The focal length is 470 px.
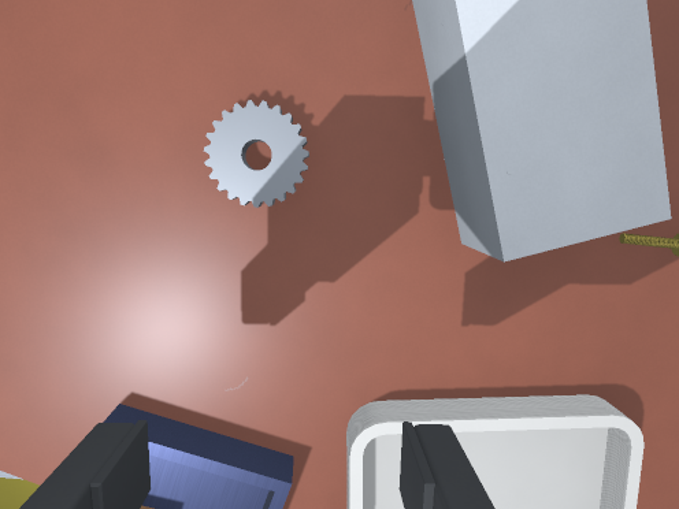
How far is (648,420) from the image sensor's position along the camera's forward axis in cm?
20.5

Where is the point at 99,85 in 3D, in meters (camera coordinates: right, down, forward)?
(-0.086, -0.061, 0.172)

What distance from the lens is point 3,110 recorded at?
171 mm

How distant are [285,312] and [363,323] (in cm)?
3.2

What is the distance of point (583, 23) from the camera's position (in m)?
0.137

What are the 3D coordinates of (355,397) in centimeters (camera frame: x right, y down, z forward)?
(0.7, 6.0, 19.6)

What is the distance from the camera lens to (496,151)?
0.462ft

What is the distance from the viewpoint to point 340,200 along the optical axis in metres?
0.183

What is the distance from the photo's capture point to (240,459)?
18.3cm

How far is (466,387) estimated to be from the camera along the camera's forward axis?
0.649 ft

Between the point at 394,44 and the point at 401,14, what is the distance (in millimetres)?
10

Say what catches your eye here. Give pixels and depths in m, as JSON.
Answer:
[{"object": "gear", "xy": [236, 148], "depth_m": 0.167}, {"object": "tray", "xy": [524, 476], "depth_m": 0.202}, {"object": "bolt", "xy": [676, 244], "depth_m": 0.186}]

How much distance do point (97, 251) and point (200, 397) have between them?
7.1 centimetres

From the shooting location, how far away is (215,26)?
171mm

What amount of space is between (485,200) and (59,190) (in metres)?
0.153
